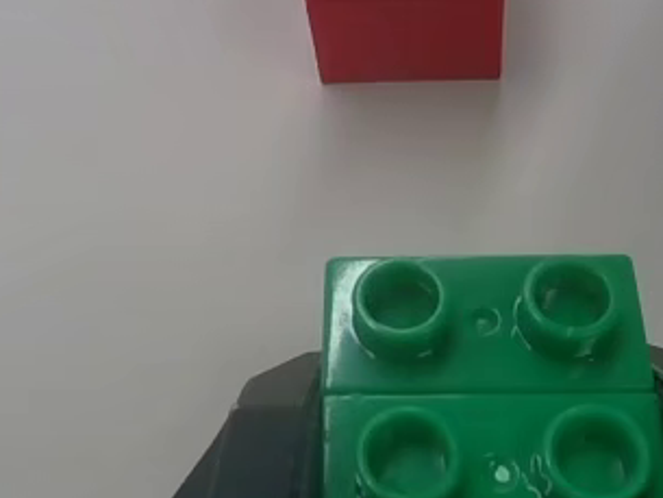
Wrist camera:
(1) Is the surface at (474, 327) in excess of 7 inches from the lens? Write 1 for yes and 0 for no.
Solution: 0
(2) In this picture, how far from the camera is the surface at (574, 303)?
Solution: about 3.4 inches
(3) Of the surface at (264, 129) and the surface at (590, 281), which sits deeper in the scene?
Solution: the surface at (264, 129)
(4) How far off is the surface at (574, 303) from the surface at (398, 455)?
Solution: about 1.0 inches
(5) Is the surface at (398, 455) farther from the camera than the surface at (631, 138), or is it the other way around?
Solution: the surface at (631, 138)
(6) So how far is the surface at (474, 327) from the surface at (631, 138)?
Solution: about 2.6 inches
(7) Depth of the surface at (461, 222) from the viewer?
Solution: about 5.3 inches
